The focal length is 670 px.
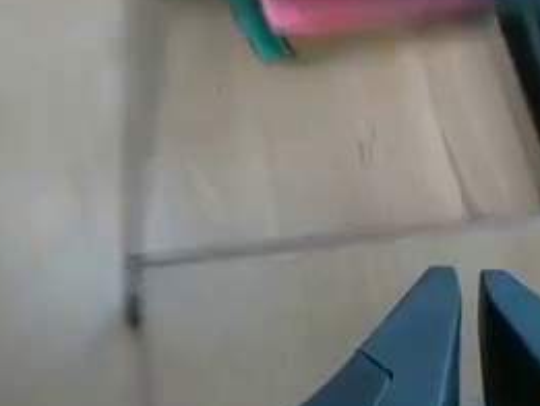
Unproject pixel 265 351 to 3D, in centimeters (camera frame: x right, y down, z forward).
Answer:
(0.0, 4.6, 21.3)

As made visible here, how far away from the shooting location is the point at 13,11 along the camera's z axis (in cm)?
29.3

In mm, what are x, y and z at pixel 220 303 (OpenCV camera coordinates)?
(-14, 31, 216)

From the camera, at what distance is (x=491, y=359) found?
89mm

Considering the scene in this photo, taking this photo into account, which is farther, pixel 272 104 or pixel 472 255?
pixel 272 104

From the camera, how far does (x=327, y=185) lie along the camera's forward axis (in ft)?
0.955

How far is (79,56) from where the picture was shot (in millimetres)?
292

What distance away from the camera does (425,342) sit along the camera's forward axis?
7.6 centimetres

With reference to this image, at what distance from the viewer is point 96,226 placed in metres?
0.266

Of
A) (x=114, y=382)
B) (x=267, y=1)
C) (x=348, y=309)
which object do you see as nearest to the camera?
(x=348, y=309)

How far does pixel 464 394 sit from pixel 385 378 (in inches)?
6.50

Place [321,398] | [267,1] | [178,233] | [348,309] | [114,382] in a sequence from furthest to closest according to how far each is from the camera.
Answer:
[267,1] → [178,233] → [114,382] → [348,309] → [321,398]

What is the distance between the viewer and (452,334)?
0.255 feet

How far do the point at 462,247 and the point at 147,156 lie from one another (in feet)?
0.422

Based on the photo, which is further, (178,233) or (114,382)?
(178,233)

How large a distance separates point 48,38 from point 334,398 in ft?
0.851

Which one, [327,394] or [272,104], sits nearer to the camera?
[327,394]

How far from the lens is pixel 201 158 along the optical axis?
0.285 m

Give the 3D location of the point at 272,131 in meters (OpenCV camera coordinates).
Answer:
(0.002, -0.031, 0.295)

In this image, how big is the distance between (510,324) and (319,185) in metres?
0.212

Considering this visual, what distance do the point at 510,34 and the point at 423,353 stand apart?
311 mm

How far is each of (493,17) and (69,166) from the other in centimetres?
22.7

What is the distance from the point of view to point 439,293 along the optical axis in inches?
3.63
